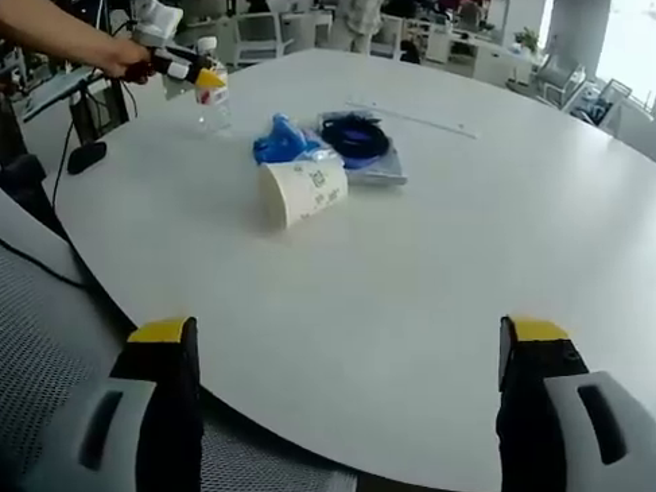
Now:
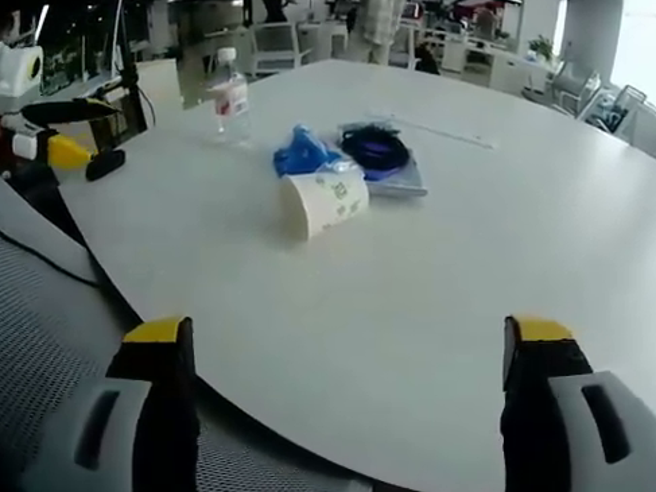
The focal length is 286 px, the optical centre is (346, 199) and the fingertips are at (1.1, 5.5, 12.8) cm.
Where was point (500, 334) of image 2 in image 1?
[495, 334]
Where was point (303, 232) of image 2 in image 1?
[282, 221]
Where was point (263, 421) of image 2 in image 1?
[247, 414]
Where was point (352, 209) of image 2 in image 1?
[330, 198]
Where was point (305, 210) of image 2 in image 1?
[282, 199]
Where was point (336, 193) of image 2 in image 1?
[314, 181]
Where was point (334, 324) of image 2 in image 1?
[316, 314]
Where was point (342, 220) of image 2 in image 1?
[321, 209]
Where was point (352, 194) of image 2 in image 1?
[330, 183]
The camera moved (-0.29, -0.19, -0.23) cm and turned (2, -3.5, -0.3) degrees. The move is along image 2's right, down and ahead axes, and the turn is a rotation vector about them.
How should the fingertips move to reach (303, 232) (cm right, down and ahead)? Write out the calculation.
Same point in image 1: (282, 221)
Lens distortion: small
Corrected for the turn = (282, 221) rotated by (-2, 3.5, 0.3) degrees = (300, 230)
Shift in x = 300 - 303 = -3 px, too small to triangulate
Depth by eye ~ 29.6 cm
Right of the camera = (x - centre x) * depth / focal length = (303 - 346) * 29.6 / 286 = -4.5 cm
Down from the camera = (y - centre y) * depth / focal length = (232 - 199) * 29.6 / 286 = 3.4 cm
From the fingertips = (right, down, depth) - fingertips = (-4.5, 3.4, 29.6) - (1.1, 5.5, 12.8) = (-5.6, -2.1, 16.8) cm
Is that point where the fingertips would close? no
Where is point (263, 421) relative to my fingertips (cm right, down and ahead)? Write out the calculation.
Same point in image 1: (247, 414)
Lens distortion: too large to triangulate
Depth by eye ~ 15.4 cm
Right of the camera ~ -6.0 cm
Down from the camera ~ 16.1 cm
From the fingertips = (right, down, depth) - fingertips = (-6.0, 16.1, 15.4) - (1.1, 5.5, 12.8) = (-7.1, 10.6, 2.6) cm
Is that point where the fingertips would close? no
